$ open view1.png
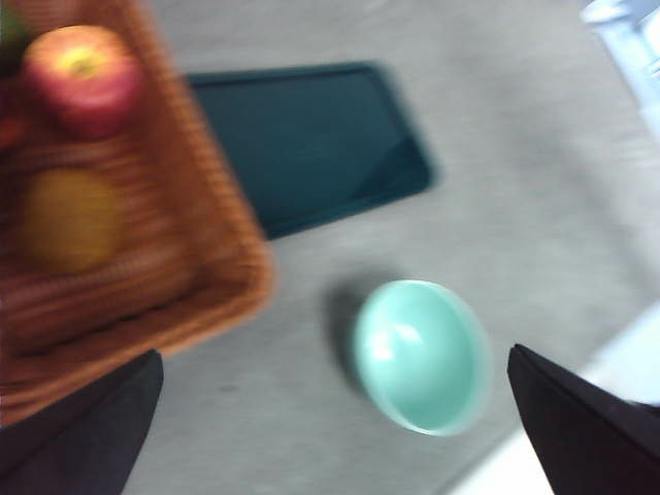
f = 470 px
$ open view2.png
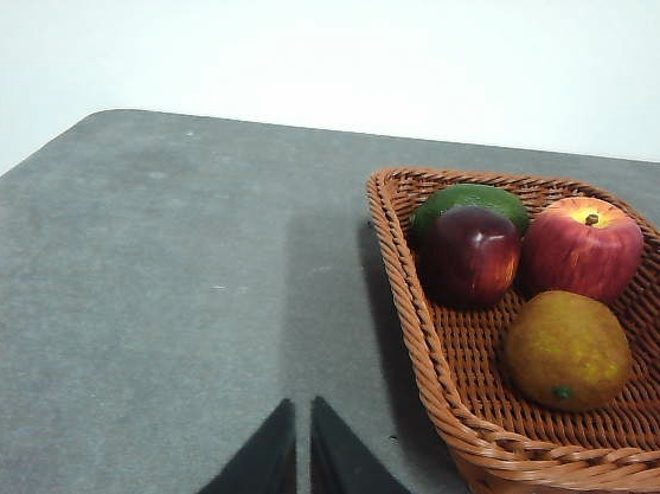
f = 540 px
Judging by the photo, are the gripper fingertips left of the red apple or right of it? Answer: left
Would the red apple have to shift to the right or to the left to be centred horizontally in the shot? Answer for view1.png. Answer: right
